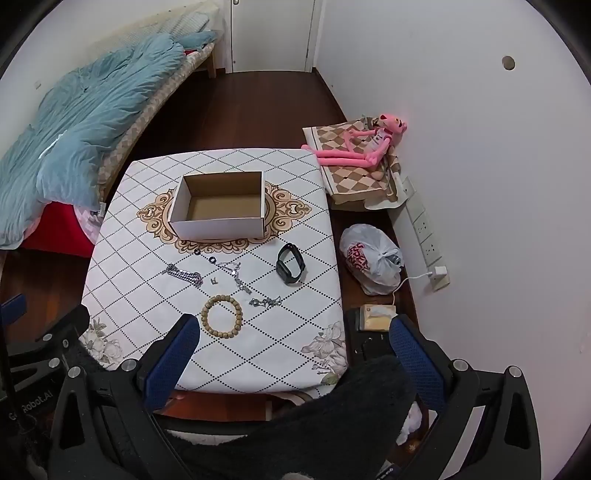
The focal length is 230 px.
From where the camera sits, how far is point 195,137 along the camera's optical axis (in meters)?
1.233

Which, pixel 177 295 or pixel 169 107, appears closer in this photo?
pixel 177 295

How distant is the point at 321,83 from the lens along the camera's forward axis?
1.717m

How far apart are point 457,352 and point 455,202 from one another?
1.518 feet

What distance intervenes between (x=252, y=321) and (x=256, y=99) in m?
1.762

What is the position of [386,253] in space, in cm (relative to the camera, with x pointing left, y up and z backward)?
(-32.5, -1.0, -75.7)

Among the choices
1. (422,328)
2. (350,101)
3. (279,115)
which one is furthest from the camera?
(279,115)

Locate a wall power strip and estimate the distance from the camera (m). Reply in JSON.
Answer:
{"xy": [425, 228], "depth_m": 0.703}

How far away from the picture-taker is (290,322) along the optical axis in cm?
37.7

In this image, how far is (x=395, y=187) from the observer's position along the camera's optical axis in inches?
32.13

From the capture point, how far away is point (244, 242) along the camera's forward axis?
1.440 ft

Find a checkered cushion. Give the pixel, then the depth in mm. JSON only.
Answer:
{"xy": [354, 177], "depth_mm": 857}

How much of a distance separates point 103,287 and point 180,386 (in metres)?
0.269

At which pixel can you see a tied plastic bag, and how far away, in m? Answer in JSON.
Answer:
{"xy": [372, 258], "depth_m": 0.743}

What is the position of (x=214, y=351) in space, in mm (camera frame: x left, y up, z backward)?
(134, -169, -341)

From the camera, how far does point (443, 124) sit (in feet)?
1.704

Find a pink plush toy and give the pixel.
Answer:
[365, 148]

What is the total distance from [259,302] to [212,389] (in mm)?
177

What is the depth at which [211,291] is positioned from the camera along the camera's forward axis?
0.388 m

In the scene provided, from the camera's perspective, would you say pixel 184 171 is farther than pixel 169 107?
No

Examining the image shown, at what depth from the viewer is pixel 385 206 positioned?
0.831m
